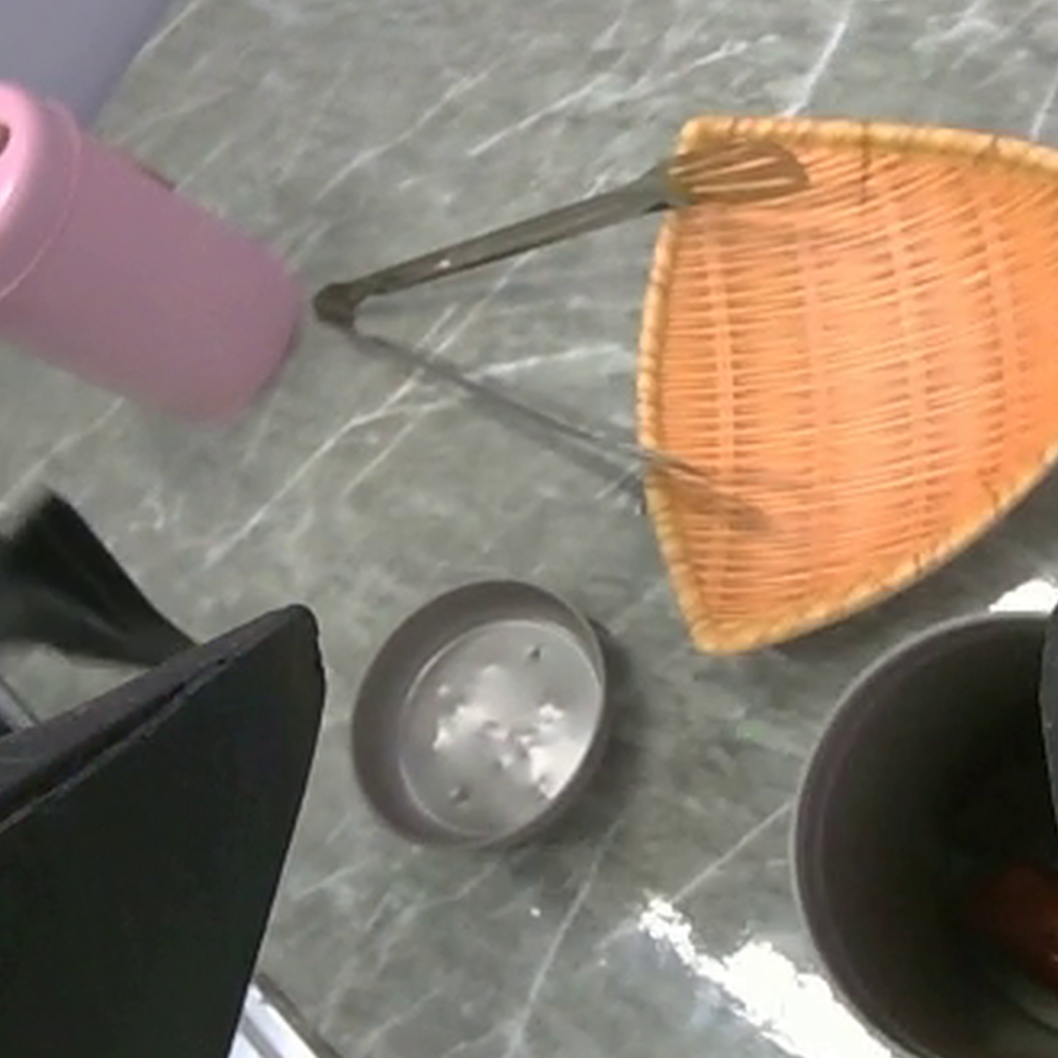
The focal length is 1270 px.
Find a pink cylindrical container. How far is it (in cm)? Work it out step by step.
Location: (85, 249)
Edges: (45, 357), (126, 154)
Size in the image = √((126 - 45)² + (357 - 154)²) = 219 px
True size ≈ 10.1 cm
Distance = focal length · true size / size in the image = 1270 · 10.1 / 219 = 58.6 cm
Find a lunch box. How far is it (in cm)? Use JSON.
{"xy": [866, 831], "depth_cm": 33.9}
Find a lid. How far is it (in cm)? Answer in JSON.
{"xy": [490, 712], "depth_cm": 53.1}
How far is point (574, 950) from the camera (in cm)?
48.4
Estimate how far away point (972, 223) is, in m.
0.488
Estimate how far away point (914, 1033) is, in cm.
28.5
